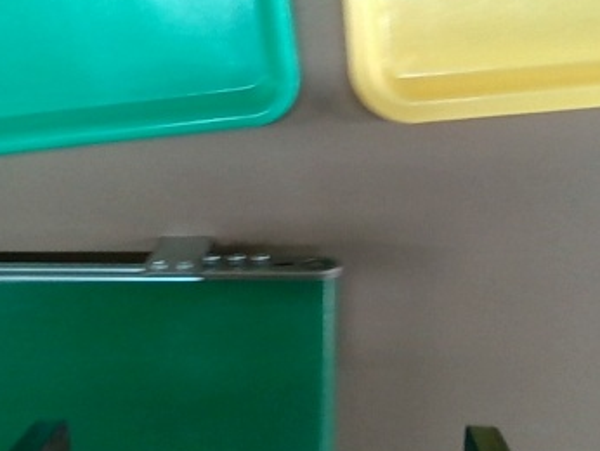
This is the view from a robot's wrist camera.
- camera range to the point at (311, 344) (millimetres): 410
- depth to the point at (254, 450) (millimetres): 429
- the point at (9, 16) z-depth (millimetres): 413
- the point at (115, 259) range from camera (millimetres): 463
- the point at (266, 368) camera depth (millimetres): 414
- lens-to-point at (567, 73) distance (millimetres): 411
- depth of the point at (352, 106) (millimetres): 427
